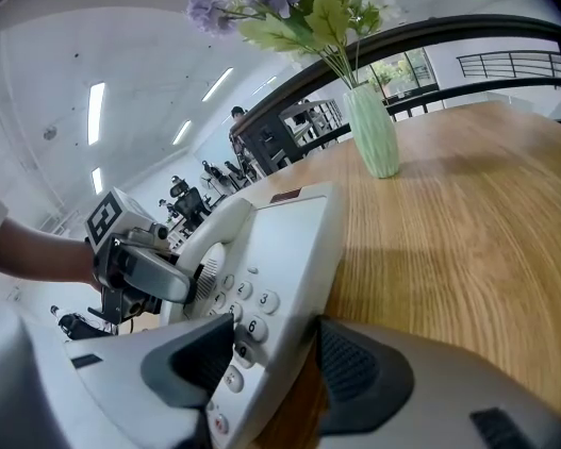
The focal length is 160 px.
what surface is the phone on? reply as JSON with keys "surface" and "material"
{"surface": "table", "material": "wood or wood-look"}
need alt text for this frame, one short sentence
A gripper's jaws close in on a white push-button phone on a wooden table, with a vase of flowers behind it.
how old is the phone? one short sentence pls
The photo doesn't show how old the phone is, so I can't tell.
Give the 3D distance separating the telephone near (275, 247) and point (179, 183). Give it in millimeters. Number only.
2526
If you measured straight from the vase near (374, 131) to point (334, 234) with a ruler, what would you get? Give it in millimeters. Number only.
159
